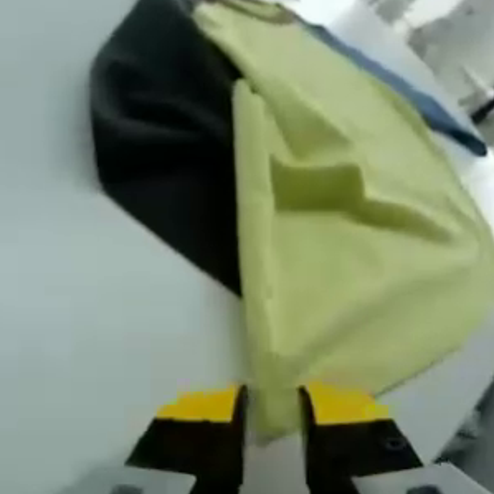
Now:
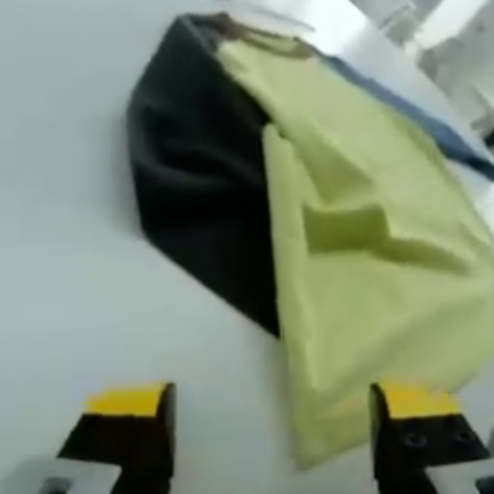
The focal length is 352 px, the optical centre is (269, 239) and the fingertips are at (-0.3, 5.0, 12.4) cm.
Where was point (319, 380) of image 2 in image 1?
[283, 344]
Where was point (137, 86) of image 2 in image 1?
[107, 43]
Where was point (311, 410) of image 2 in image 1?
[274, 377]
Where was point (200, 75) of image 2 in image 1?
[176, 34]
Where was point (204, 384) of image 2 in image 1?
[166, 347]
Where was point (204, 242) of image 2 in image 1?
[165, 195]
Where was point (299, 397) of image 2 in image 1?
[261, 361]
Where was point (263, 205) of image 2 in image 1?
[229, 158]
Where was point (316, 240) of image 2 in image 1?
[284, 196]
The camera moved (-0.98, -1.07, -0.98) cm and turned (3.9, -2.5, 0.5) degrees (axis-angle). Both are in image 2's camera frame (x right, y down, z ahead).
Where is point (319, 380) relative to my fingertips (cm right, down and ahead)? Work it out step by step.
Same point in image 1: (283, 344)
Lens distortion: too large to triangulate
Estimated depth ≈ 15.2 cm
Right of the camera ≈ 2.3 cm
Down from the camera ≈ 6.5 cm
Offset = (right, down, depth) - fingertips = (2.3, 6.5, 15.2) - (-0.3, 5.0, 12.4) = (2.6, 1.5, 2.8) cm
Would the fingertips close on that exact spot? no
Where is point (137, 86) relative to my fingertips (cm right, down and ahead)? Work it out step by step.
Same point in image 1: (107, 43)
Lens distortion: too large to triangulate
Estimated depth ≈ 20.4 cm
Right of the camera ≈ -8.7 cm
Down from the camera ≈ -10.0 cm
Offset = (right, down, depth) - fingertips = (-8.7, -10.0, 20.4) - (-0.3, 5.0, 12.4) = (-8.4, -15.0, 8.0) cm
Would the fingertips close on that exact spot? no
